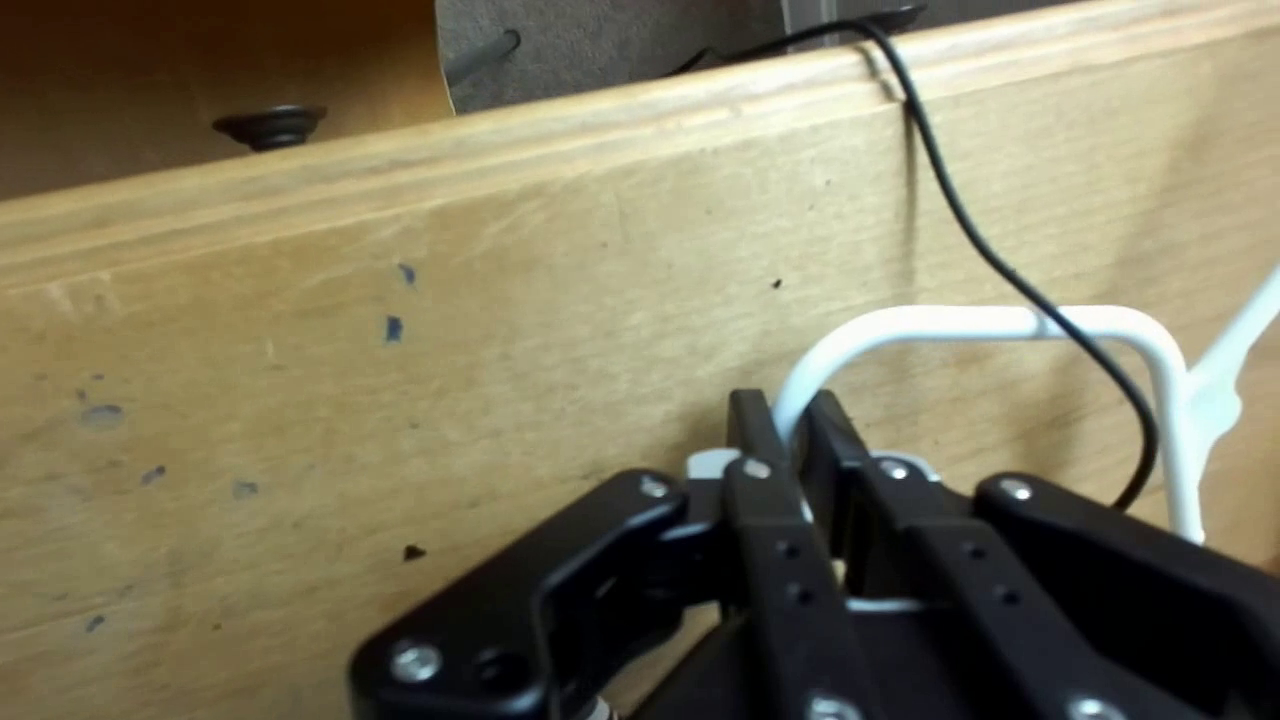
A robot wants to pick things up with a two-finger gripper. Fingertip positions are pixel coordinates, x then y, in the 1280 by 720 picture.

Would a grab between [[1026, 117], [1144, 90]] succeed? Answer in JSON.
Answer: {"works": false, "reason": "misses"}

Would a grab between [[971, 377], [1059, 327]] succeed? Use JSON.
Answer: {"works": false, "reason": "misses"}

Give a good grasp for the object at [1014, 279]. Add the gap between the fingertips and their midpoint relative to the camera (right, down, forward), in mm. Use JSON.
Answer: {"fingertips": [[959, 171], [1009, 335]], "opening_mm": 47, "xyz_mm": [85, -26, 185]}

